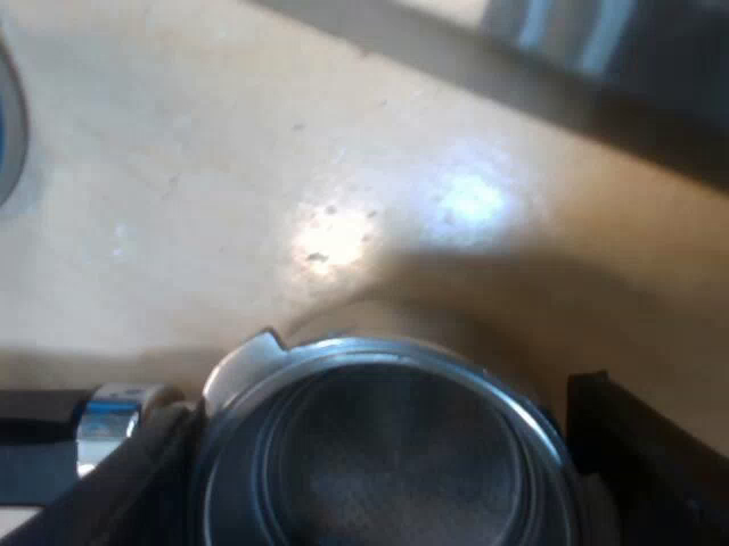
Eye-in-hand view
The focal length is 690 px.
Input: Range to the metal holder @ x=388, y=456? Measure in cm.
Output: Around 13.0 centimeters.
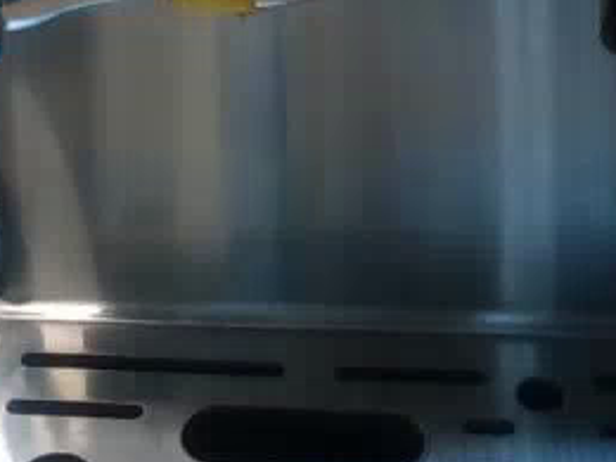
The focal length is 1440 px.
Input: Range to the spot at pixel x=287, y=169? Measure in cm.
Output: Around 34.4 centimeters.
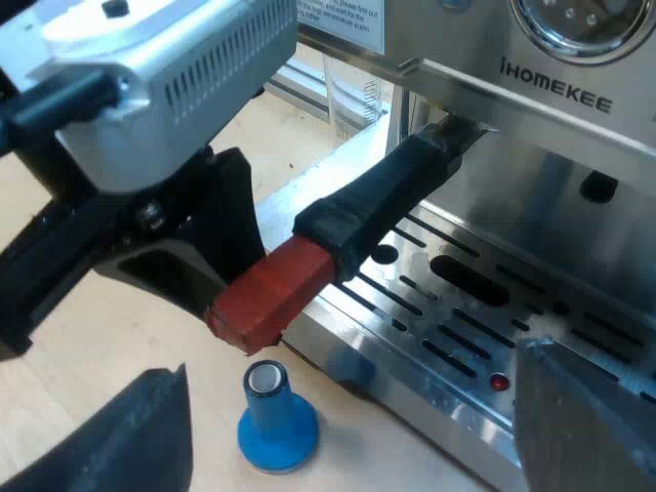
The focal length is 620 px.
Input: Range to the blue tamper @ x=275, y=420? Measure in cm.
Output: Around 35.3 centimeters.
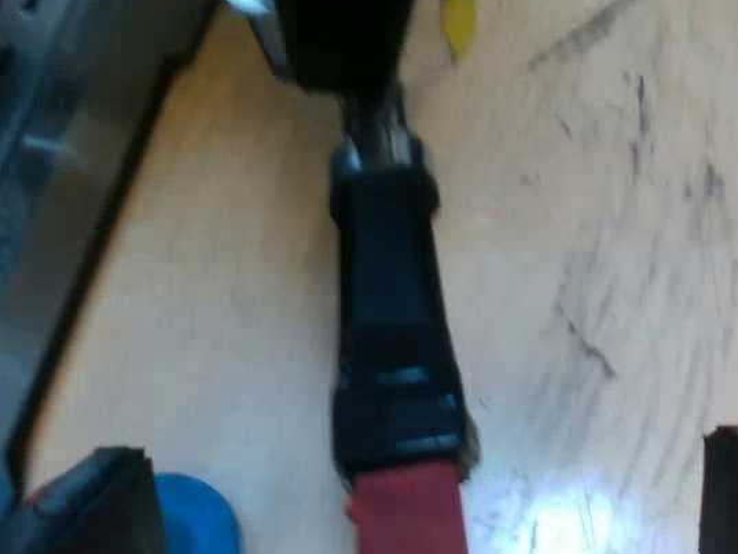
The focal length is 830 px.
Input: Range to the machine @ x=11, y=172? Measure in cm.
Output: Around 26.3 centimeters.
